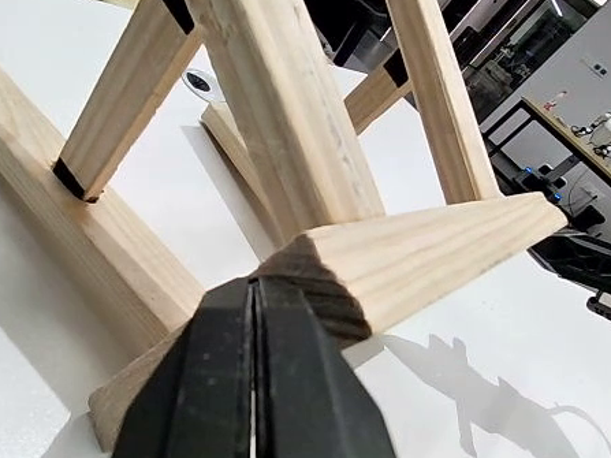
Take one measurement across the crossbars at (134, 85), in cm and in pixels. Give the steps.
Actual size ≈ 2.5 cm
Edges: (104, 69), (162, 99)
Apparent size = √((162 - 104)² + (99 - 69)²) = 65 px
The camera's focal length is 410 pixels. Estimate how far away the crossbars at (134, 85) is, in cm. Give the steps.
Depth = focal length · actual size / apparent size = 410 · 2.5 / 65 = 15.8 cm
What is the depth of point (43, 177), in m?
0.188
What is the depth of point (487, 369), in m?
0.369
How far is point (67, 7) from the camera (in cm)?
36.2
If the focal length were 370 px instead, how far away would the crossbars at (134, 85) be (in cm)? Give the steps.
Depth = focal length · actual size / apparent size = 370 · 2.5 / 65 = 14.2 cm
